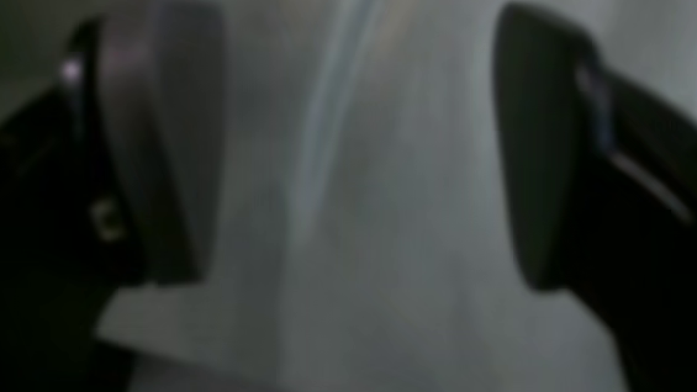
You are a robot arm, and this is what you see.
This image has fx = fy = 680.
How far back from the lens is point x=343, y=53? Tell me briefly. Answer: I'd say 18.7 cm.
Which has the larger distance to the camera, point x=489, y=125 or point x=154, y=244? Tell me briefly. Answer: I'd go with point x=489, y=125.
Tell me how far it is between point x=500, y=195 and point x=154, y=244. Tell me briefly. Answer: I'd say 12.7 cm.
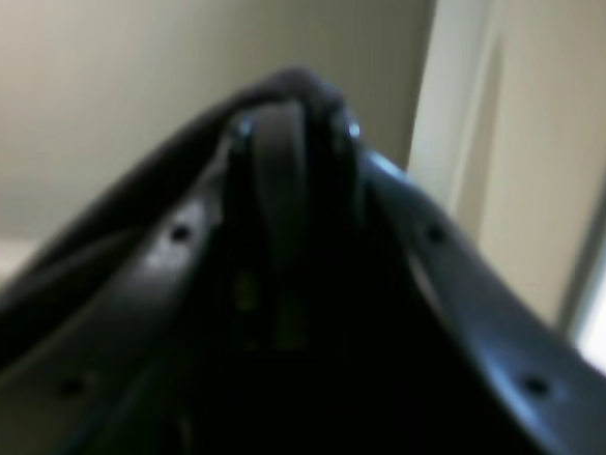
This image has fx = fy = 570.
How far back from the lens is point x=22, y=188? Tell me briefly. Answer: I'd say 68.1 cm.
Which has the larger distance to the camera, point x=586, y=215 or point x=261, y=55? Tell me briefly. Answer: I'd go with point x=261, y=55.
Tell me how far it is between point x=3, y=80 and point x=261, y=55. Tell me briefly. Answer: I'd say 28.4 cm.
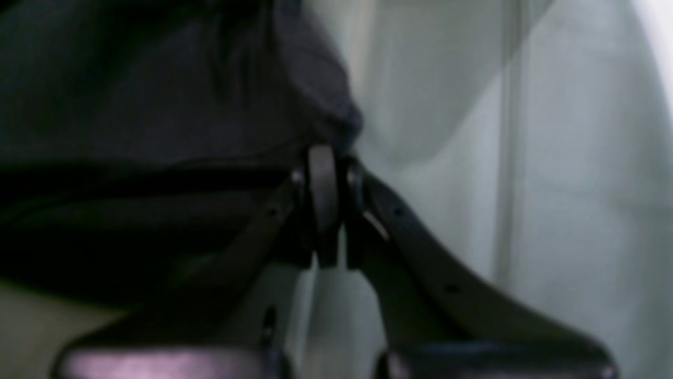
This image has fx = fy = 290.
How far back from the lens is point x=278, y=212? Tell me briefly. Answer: I'd say 8.5 cm.
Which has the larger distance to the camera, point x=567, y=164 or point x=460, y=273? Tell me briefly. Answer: I'd go with point x=567, y=164.
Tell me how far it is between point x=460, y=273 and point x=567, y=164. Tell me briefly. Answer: I'd say 22.8 cm.
